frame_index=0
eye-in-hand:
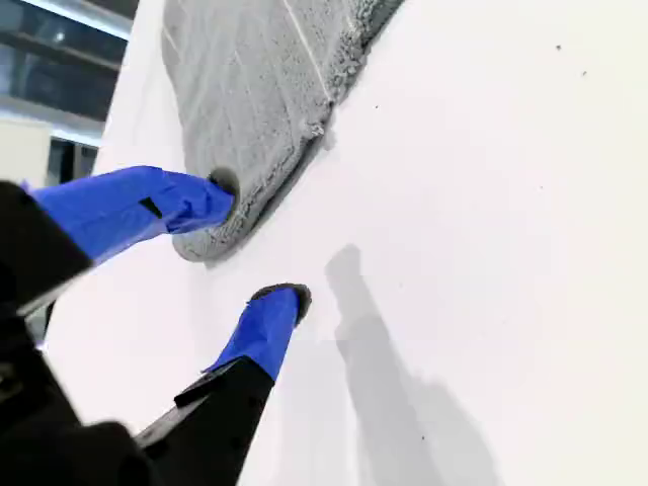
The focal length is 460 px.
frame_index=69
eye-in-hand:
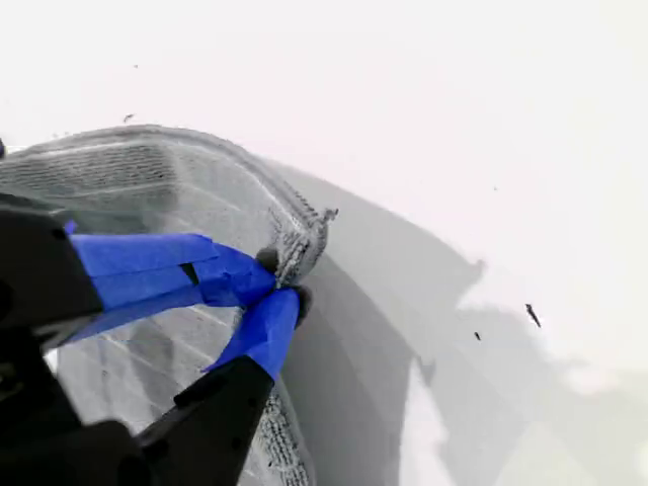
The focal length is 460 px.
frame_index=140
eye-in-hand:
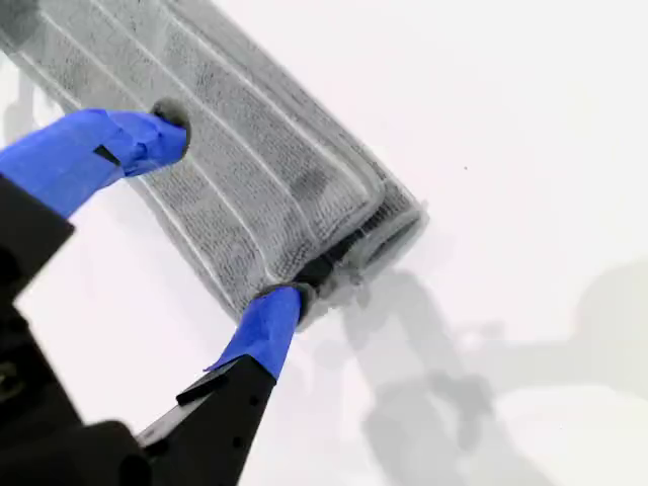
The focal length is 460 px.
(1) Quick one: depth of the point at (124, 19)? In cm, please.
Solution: 24.6
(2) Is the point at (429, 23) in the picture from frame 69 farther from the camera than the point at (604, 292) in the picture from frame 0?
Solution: yes
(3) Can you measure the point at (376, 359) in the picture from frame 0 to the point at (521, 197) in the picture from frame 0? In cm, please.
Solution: 6.1
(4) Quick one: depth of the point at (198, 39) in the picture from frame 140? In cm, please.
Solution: 22.1
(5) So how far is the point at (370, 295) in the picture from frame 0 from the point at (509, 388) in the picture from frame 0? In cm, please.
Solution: 5.0
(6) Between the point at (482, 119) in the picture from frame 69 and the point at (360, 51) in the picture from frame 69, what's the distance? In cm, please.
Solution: 5.8
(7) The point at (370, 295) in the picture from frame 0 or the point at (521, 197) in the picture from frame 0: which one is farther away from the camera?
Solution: point at (370, 295) in the picture from frame 0
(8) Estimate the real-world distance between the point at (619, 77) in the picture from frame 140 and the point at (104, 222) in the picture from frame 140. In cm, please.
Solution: 28.2
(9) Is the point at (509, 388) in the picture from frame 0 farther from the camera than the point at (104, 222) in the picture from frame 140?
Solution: no
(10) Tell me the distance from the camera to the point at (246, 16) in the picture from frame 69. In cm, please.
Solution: 21.2
